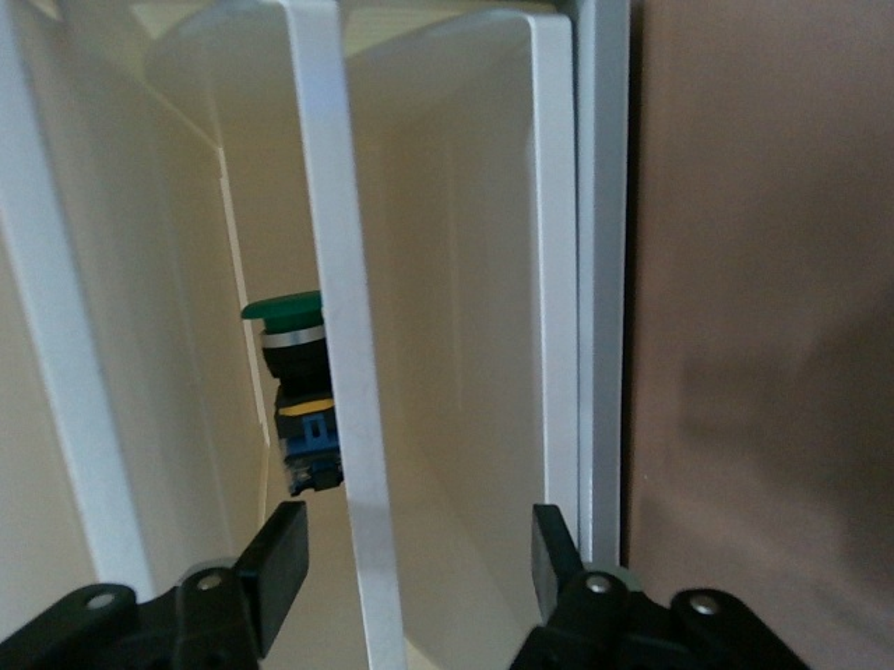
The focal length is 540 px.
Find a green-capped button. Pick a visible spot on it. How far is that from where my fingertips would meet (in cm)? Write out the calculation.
Where the fingertips would meet: at (417, 545), depth ≈ 16.4 cm
Green-capped button: at (299, 310), depth ≈ 20.3 cm
Ahead = object depth − fingertip depth = 20.3 − 16.4 = 3.9 cm
Right of the fingertips ≈ -4.6 cm
Down from the fingertips ≈ -7.4 cm
Total distance = √(ahead² + right² + down²) = √(3.9² + (-4.6)² + (-7.4)²) = 9.5 cm
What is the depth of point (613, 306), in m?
0.171
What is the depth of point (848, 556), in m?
0.111
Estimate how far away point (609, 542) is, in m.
0.190
